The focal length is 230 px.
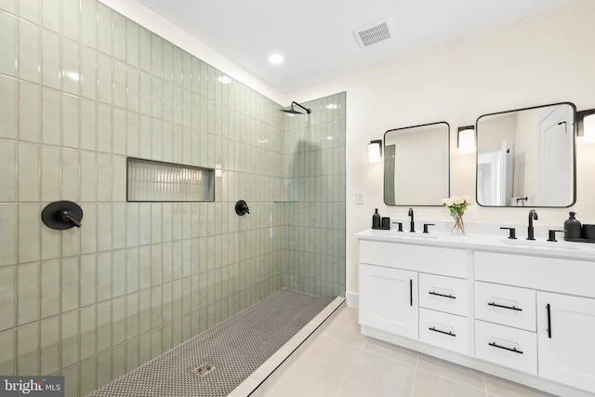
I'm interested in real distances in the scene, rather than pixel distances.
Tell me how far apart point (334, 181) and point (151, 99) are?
6.15 feet

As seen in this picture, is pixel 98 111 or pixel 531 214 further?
pixel 531 214

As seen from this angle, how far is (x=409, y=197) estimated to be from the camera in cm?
227

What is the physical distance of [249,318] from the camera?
2.29 meters

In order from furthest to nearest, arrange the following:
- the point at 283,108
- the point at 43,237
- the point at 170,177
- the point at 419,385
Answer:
the point at 283,108, the point at 170,177, the point at 419,385, the point at 43,237

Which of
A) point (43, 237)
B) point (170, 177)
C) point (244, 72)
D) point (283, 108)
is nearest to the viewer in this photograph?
point (43, 237)

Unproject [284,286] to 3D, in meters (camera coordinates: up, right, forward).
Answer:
(-1.15, -0.16, 3.05)

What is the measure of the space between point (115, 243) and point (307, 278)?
2.02 m

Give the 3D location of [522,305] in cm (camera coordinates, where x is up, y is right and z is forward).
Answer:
(-65, 136, 141)

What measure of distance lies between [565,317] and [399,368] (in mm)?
996

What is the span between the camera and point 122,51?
1.53 m

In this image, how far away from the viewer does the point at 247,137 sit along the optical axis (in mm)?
2490

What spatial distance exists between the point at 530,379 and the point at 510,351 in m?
0.20

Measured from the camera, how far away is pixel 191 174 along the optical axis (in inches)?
80.0

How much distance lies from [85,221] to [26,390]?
0.85 meters

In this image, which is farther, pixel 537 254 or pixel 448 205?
pixel 448 205

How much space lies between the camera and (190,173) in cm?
202

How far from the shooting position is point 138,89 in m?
1.61

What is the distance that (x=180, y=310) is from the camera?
1.86 metres

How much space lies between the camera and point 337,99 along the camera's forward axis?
270 cm

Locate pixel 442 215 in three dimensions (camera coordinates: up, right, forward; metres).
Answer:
(-0.15, 1.32, 2.12)

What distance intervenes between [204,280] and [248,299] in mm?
663

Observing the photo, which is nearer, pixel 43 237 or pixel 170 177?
pixel 43 237
